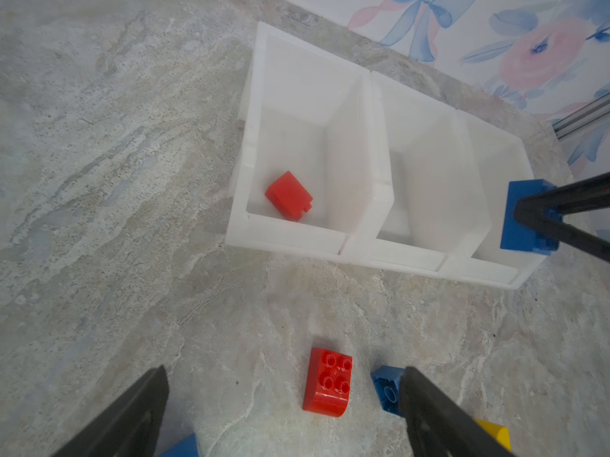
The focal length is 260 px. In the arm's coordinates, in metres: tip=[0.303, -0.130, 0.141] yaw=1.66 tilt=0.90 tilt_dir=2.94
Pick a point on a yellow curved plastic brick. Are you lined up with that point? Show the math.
Yellow curved plastic brick: pixel (503, 432)
Spot straight below the gripper: (224, 362)
Error right in the picture ~ 0.265 m
Error up in the picture ~ -0.062 m
Picture right, in the arm's axes = (cos(yaw), sin(yaw)) = (cos(1.66), sin(1.66)) = (-0.089, 0.996)
Picture up, in the arm's axes = (-sin(yaw), cos(yaw)) = (-0.996, -0.089)
Move = error right * picture right + error up * picture up = 0.265 * (-0.089, 0.996) + (-0.062) * (-0.996, -0.089) = (0.038, 0.269) m
New position = tip + move = (0.303, -0.130) + (0.038, 0.269) = (0.341, 0.139) m
Length of the move = sqrt(0.038**2 + 0.269**2) = 0.272 m
Lined up (within 0.02 m)? 0.272 >= 0.02, so no
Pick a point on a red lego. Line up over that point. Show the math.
Red lego: pixel (330, 365)
Spot straight below the gripper: (224, 362)
Error right in the picture ~ 0.083 m
Error up in the picture ~ -0.003 m
Picture right, in the arm's axes = (cos(yaw), sin(yaw)) = (cos(1.66), sin(1.66)) = (-0.089, 0.996)
Picture up, in the arm's axes = (-sin(yaw), cos(yaw)) = (-0.996, -0.089)
Move = error right * picture right + error up * picture up = 0.083 * (-0.089, 0.996) + (-0.003) * (-0.996, -0.089) = (-0.004, 0.083) m
New position = tip + move = (0.303, -0.130) + (-0.004, 0.083) = (0.299, -0.047) m
Length of the move = sqrt((-0.004)**2 + 0.083**2) = 0.083 m
Lined up before moving (within 0.02 m)? 0.083 >= 0.02, so no
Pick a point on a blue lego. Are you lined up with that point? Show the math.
Blue lego: pixel (386, 376)
Spot straight below the gripper: (224, 362)
Error right in the picture ~ 0.143 m
Error up in the picture ~ -0.014 m
Picture right, in the arm's axes = (cos(yaw), sin(yaw)) = (cos(1.66), sin(1.66)) = (-0.089, 0.996)
Picture up, in the arm's axes = (-sin(yaw), cos(yaw)) = (-0.996, -0.089)
Move = error right * picture right + error up * picture up = 0.143 * (-0.089, 0.996) + (-0.014) * (-0.996, -0.089) = (0.001, 0.144) m
New position = tip + move = (0.303, -0.130) + (0.001, 0.144) = (0.304, 0.014) m
Length of the move = sqrt(0.001**2 + 0.144**2) = 0.144 m
Lined up (within 0.02 m)? 0.144 >= 0.02, so no
